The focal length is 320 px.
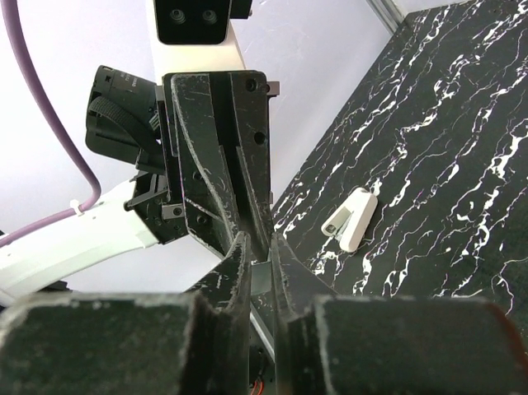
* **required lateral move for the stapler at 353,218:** right
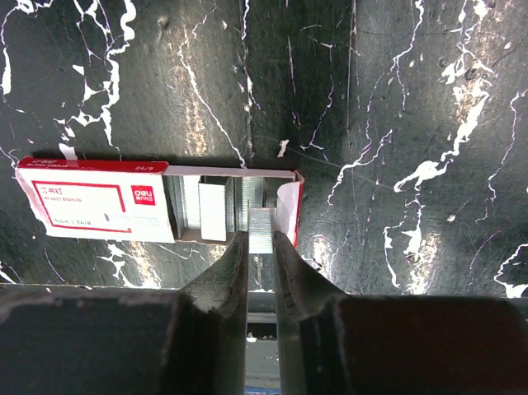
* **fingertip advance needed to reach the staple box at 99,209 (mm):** 13
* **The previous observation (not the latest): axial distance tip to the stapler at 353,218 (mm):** 242
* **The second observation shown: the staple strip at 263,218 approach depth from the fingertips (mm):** 5
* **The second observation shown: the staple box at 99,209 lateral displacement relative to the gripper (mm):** left: 77
